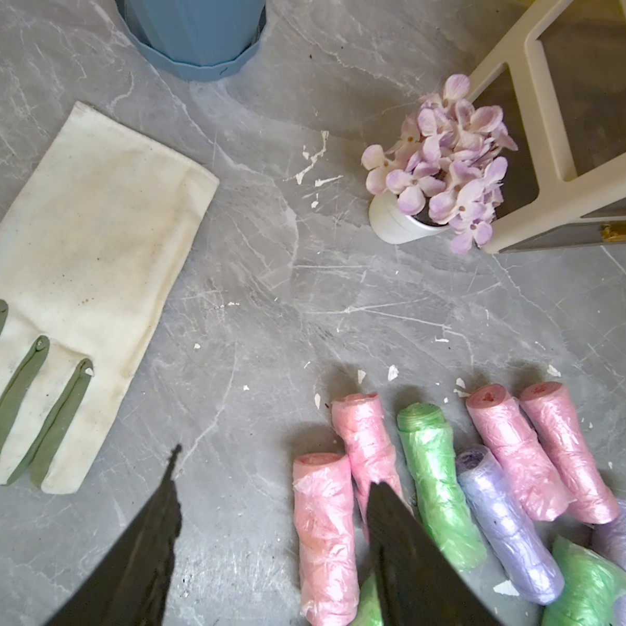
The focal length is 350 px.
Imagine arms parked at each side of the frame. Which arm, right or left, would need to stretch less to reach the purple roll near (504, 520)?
Right.
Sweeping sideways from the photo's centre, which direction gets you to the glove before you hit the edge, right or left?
Left.
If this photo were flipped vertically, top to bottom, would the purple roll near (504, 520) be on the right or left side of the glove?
Right.
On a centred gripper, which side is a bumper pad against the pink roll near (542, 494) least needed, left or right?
Left.
